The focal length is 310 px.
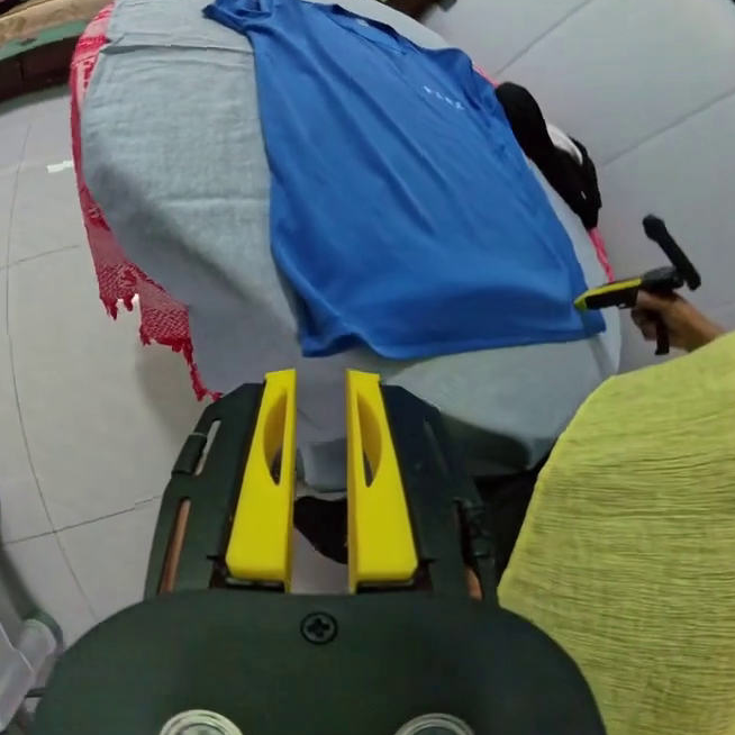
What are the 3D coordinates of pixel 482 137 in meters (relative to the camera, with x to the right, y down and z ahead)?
(0.229, -0.426, 0.487)

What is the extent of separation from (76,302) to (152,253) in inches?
35.61

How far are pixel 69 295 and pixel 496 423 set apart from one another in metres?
1.17

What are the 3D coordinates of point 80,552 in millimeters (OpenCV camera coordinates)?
(-824, 546, 568)

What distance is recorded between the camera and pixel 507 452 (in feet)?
1.06

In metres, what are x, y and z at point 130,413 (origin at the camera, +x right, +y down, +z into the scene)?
(-0.688, 0.130, 0.749)

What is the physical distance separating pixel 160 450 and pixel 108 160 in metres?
0.85

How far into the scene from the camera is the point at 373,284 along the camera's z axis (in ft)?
0.80

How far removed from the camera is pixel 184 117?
19.4cm

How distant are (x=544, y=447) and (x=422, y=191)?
1.075ft

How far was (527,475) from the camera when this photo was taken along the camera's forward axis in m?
0.34

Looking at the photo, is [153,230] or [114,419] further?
[114,419]

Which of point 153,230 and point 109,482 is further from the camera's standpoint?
point 109,482

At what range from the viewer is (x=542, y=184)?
0.61 m

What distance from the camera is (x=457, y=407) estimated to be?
0.884 feet

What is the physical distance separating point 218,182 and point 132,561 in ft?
3.36

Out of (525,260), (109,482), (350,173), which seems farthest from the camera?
(109,482)

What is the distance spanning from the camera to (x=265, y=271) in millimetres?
204

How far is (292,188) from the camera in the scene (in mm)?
222

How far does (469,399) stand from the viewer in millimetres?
280

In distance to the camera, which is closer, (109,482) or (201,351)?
(201,351)

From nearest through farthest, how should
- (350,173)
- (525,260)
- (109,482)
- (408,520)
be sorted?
(408,520) → (350,173) → (525,260) → (109,482)

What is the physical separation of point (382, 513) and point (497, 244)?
0.40m
